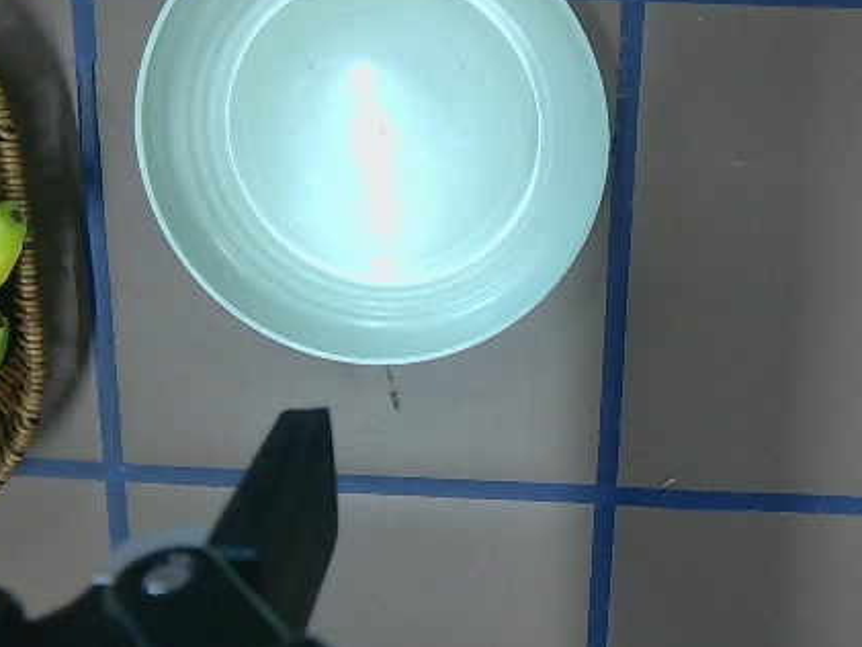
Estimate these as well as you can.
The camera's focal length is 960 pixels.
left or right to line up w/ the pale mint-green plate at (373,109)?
Left

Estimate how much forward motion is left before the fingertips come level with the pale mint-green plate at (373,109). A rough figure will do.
26 cm

